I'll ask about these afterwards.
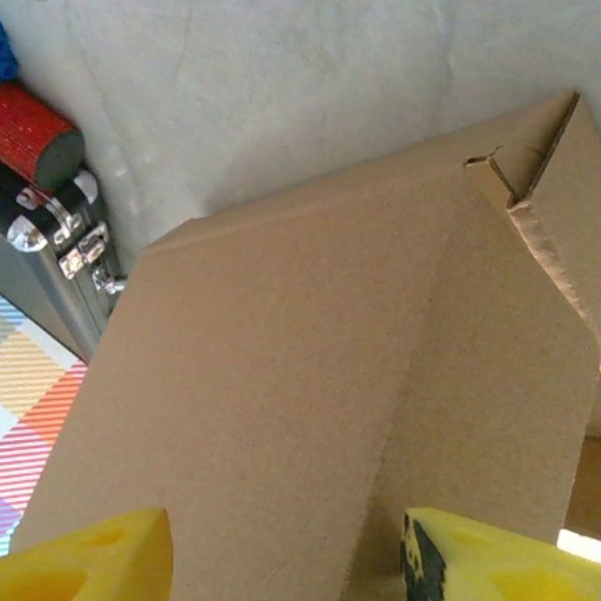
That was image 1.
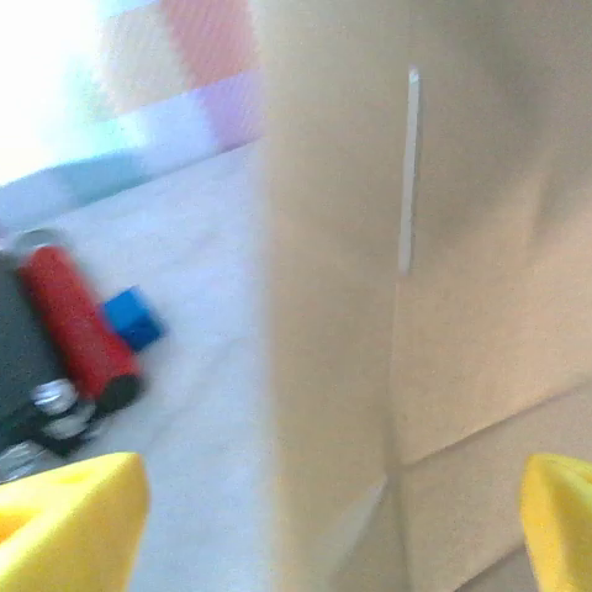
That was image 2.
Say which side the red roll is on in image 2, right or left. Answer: Left
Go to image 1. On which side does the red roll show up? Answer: Left
